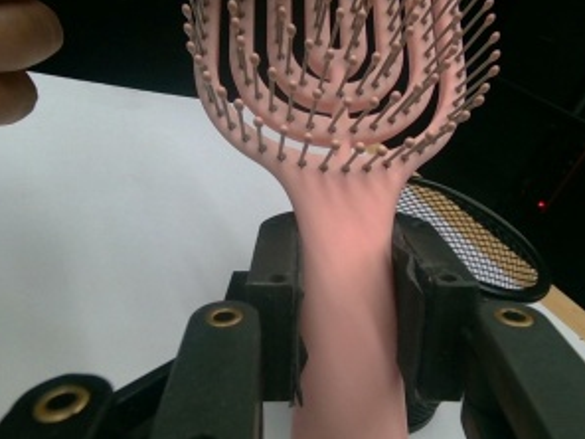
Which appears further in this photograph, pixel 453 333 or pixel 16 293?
pixel 16 293

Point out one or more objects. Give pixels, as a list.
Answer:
- pink hairbrush [336,103]

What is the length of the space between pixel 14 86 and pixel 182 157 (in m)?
0.24

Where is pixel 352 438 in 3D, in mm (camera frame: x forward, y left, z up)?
(84, -12, -43)

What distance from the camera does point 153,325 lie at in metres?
0.22

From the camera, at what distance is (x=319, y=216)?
95mm

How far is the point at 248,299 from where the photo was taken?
0.247 ft

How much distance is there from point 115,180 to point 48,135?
0.07m

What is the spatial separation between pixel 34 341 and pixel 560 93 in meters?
1.72

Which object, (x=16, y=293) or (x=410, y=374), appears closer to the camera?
(x=410, y=374)

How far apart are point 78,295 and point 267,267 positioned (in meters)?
0.18

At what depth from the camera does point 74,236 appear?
0.25m

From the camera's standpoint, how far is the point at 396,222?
0.336 feet

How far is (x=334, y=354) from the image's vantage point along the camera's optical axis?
8.8 cm

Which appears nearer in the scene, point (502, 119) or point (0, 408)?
point (0, 408)

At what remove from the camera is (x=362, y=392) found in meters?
0.09

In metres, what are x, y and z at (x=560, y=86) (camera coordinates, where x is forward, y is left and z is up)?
(1.456, -0.931, 0.464)

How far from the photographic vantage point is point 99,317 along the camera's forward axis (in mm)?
211
